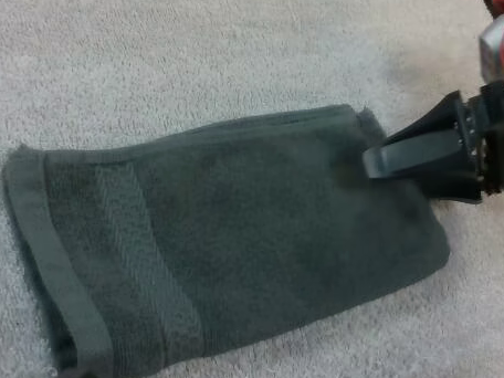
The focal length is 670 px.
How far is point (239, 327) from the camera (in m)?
0.372
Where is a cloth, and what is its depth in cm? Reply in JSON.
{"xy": [212, 239], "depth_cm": 38.7}
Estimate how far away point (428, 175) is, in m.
0.434
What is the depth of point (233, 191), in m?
0.408
